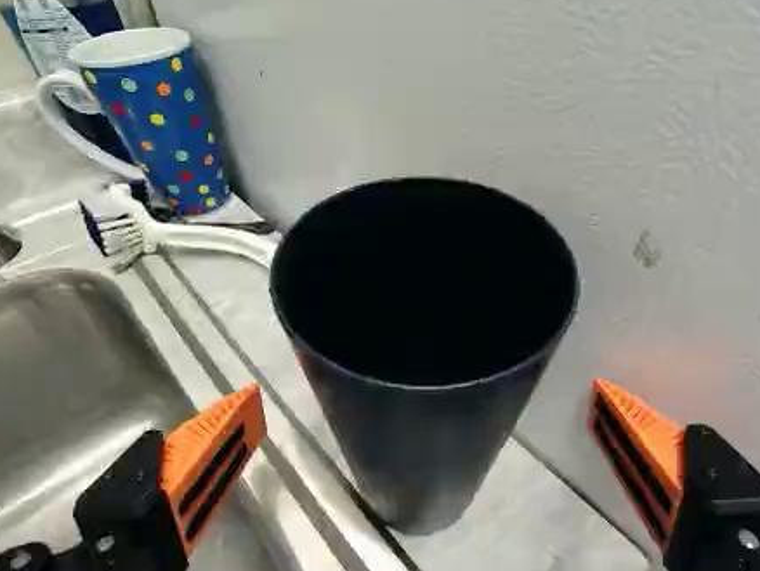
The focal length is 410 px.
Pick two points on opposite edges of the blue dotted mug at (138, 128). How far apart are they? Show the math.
Physical size ≈ 12.6 cm
Edge pixels: (76, 148), (210, 106)
Size in the image = √((210 − 76)² + (148 − 106)²) = 140 px
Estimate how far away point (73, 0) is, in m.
0.328
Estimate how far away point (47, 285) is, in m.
0.353
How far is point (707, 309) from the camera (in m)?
0.132
